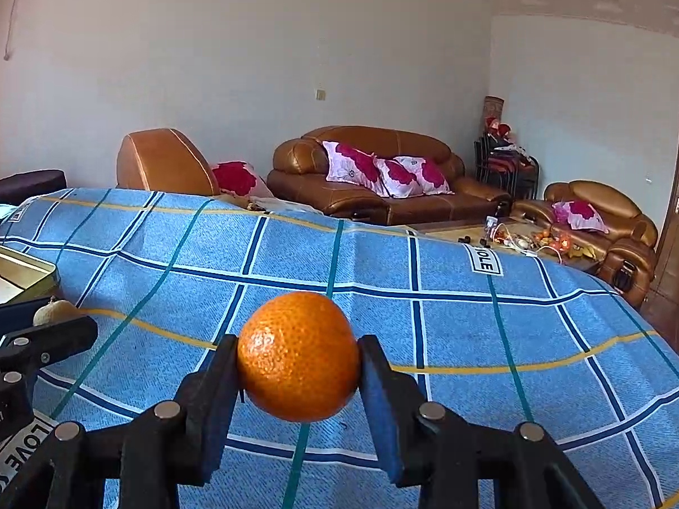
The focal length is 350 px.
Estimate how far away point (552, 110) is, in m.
2.880
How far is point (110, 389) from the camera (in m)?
0.196
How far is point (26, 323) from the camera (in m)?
0.137
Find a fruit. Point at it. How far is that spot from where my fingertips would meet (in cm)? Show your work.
Where the fingertips would meet: at (299, 349), depth ≈ 12.9 cm
Fruit: at (297, 350), depth ≈ 9.8 cm
Forward = object depth - fingertip depth = 9.8 - 12.9 = -3.1 cm
Right of the fingertips ≈ -0.1 cm
Down from the fingertips ≈ -0.9 cm
Total distance = √(forward² + right² + down²) = √((-3.1)² + (-0.1)² + (-0.9)²) = 3.2 cm
